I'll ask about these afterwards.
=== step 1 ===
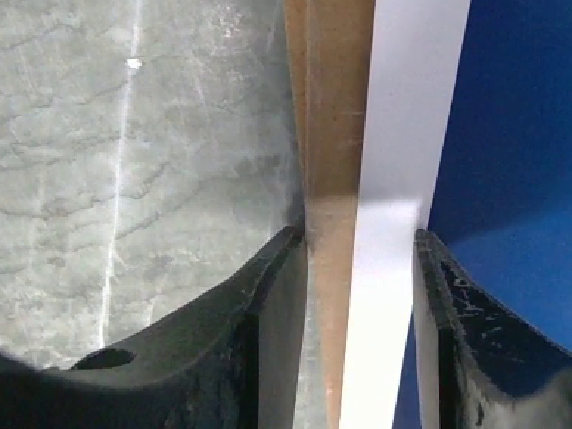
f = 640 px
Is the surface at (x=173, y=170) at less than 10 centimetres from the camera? no
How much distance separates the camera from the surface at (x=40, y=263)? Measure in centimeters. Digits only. 17.0
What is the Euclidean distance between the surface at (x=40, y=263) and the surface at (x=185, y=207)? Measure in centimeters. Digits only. 4.3
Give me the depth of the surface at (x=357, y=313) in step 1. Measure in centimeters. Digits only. 16.8
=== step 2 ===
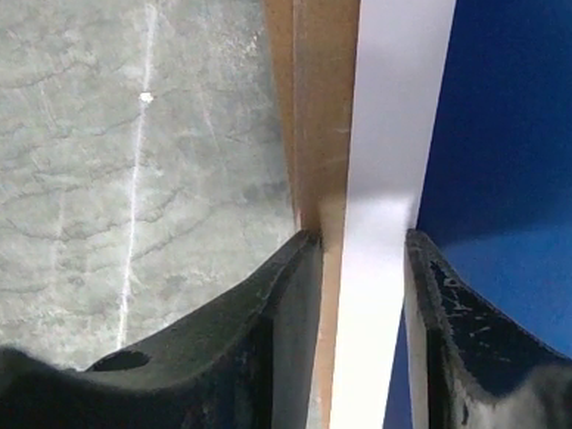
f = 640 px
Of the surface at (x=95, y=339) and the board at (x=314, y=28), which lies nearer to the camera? board at (x=314, y=28)
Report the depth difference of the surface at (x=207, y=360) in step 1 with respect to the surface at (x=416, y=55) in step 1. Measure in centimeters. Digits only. -3.8
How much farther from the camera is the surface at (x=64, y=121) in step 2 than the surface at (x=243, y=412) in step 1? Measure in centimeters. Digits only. 5.6
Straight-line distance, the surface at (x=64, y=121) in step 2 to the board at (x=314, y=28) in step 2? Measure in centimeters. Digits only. 5.9
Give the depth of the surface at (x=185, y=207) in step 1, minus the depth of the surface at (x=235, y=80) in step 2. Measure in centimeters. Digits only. 2.3
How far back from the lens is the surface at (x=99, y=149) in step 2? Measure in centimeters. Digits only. 14.6
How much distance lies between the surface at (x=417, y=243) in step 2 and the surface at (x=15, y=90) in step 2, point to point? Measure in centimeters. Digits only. 8.8
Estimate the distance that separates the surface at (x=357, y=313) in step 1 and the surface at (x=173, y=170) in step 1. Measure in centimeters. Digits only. 6.1
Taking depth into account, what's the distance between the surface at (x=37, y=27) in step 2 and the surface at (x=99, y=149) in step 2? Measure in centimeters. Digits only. 2.9
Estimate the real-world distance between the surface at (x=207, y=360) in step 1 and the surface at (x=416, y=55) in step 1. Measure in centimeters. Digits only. 6.8
